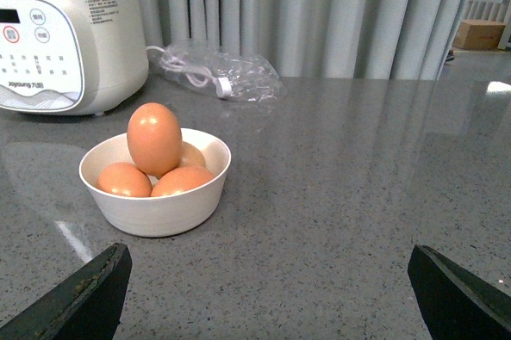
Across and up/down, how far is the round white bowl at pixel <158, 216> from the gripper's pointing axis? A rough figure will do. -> 6 cm to the left, 7 cm down
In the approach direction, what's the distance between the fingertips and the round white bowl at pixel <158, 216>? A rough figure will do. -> 12 cm
